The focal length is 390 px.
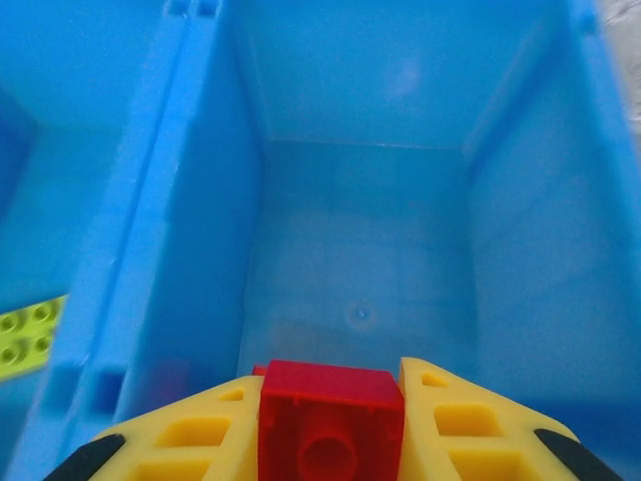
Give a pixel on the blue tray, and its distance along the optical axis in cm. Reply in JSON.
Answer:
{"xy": [361, 261], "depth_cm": 22.2}

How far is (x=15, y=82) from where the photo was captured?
0.716 ft

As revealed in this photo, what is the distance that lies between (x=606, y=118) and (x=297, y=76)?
13.4 centimetres

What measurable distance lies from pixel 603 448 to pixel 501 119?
148mm

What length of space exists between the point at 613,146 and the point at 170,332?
0.149 m

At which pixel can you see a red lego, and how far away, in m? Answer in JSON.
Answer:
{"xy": [331, 413], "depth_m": 0.072}

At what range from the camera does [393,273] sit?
0.719 feet

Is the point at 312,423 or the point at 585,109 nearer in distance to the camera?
the point at 312,423

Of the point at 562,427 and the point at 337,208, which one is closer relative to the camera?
the point at 562,427

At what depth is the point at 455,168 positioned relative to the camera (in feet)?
0.795

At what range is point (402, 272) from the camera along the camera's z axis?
8.63 inches

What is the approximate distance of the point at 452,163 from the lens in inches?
9.57

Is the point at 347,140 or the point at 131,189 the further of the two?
the point at 347,140

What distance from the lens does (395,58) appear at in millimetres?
184

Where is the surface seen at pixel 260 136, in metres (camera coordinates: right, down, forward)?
(-0.035, -0.059, 0.222)

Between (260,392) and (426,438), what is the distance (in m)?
0.032

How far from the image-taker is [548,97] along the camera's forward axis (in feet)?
0.511

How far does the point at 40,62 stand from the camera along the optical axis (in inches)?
8.05

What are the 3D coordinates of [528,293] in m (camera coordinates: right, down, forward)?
(0.085, 0.021, 0.160)
